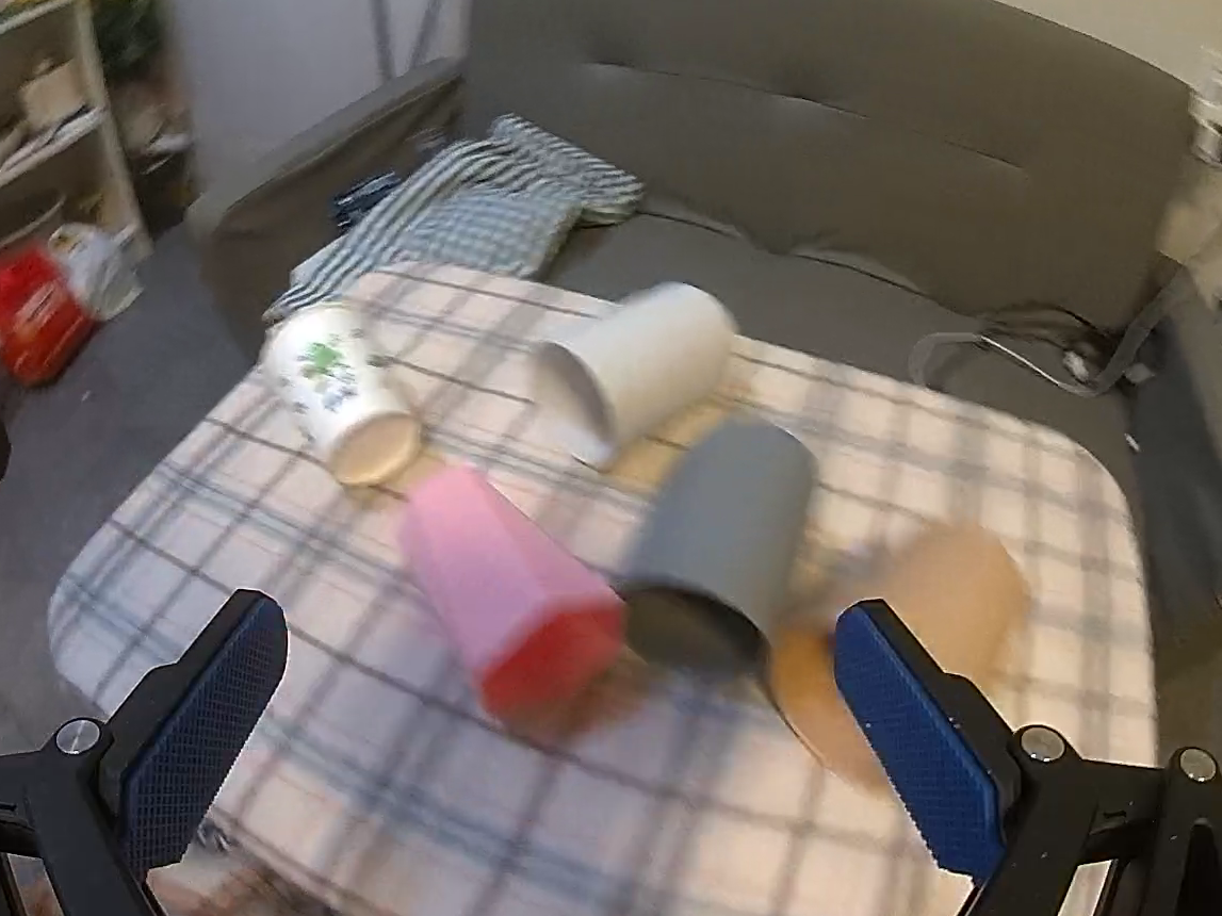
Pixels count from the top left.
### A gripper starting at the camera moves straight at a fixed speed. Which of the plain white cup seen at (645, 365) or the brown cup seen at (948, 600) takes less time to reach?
the brown cup

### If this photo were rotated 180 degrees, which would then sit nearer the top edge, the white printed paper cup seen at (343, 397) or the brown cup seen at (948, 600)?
the brown cup

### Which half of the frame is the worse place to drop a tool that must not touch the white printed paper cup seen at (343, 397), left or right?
left

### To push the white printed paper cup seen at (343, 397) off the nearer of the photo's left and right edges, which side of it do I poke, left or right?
right

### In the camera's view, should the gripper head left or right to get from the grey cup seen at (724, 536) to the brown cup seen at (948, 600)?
right

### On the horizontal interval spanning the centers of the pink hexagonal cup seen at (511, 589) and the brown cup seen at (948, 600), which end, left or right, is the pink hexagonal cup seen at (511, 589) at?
left

